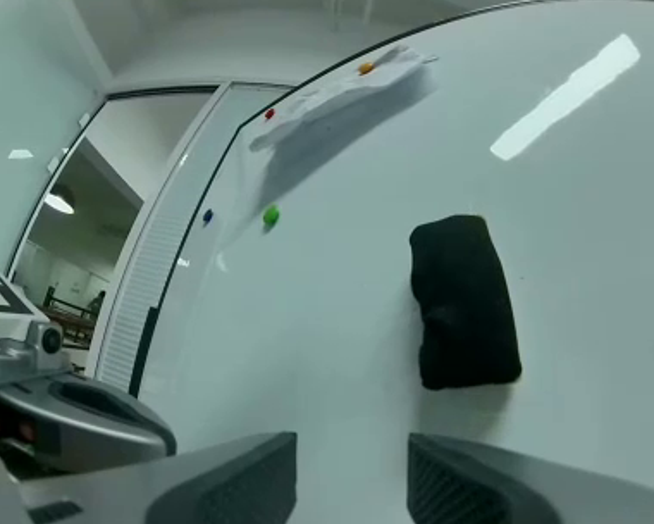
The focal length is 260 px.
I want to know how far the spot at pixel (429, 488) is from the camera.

Depth: 7.2 centimeters.

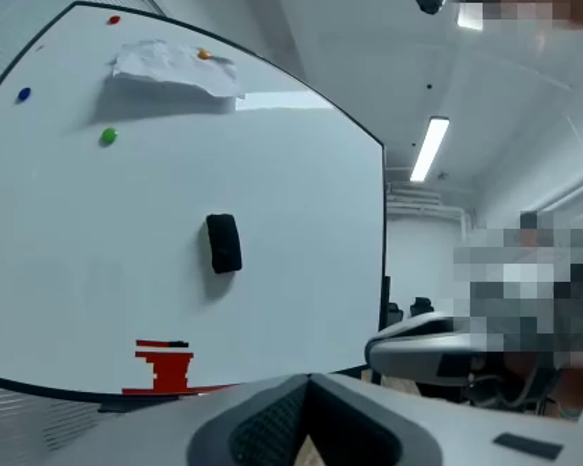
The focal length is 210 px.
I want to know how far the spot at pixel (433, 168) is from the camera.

Depth: 291.0 centimeters.

